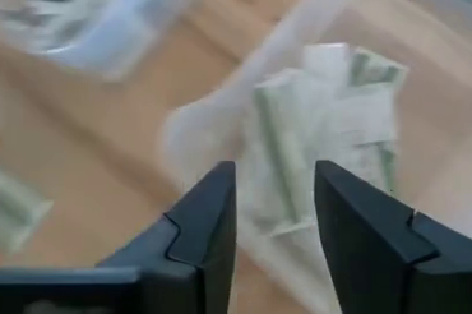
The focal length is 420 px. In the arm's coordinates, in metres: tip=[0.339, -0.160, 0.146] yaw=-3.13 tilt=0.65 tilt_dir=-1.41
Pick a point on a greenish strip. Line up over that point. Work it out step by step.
Greenish strip: at (260, 97)
Spot straight below the gripper: (289, 209)
Offset right in the image ≈ -0.016 m
Offset up in the image ≈ 0.067 m
Image right, in the arm's axes = (cos(yaw), sin(yaw)) = (cos(-3.13), sin(-3.13)) = (-1.000, -0.012)
Image up, in the arm's axes = (-sin(yaw), cos(yaw)) = (0.012, -1.000)
Move = offset right × image right + offset up × image up = -0.016 × (-1.000, -0.012) + 0.067 × (0.012, -1.000) = (0.017, -0.067) m
Target = tip + move = (0.339, -0.160) + (0.017, -0.067) = (0.356, -0.227) m
Length of the move = √(0.017² + (-0.067)²) = 0.069 m
Lined up already (within 0.02 m)? 0.069 ≥ 0.02, so no
